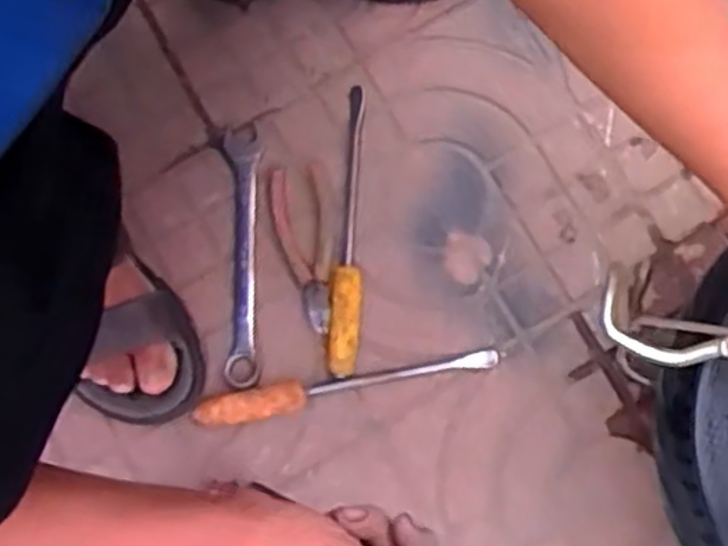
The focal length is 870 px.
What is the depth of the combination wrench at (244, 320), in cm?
77.2
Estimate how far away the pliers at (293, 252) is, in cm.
76.5
